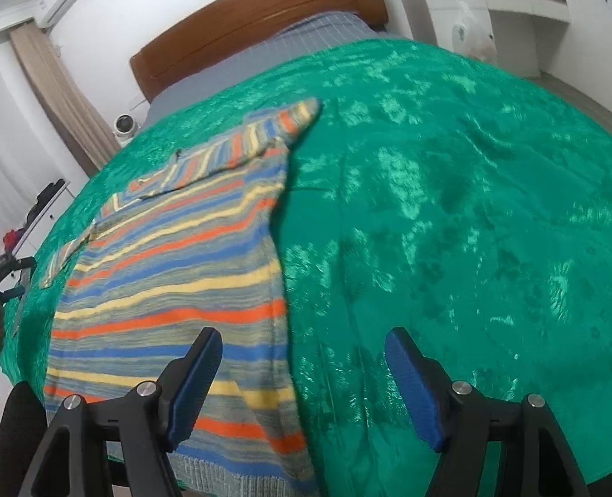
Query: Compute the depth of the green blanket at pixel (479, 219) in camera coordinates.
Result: Roughly 15.8 cm from the viewpoint.
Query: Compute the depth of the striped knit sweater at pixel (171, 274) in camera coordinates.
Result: Roughly 21.9 cm from the viewpoint.
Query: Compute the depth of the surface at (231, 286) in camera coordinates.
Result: Roughly 18.4 cm from the viewpoint.
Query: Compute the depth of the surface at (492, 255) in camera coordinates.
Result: Roughly 13.8 cm from the viewpoint.
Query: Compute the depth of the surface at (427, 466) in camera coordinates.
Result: Roughly 9.2 cm from the viewpoint.
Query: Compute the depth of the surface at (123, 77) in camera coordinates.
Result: Roughly 159.9 cm from the viewpoint.
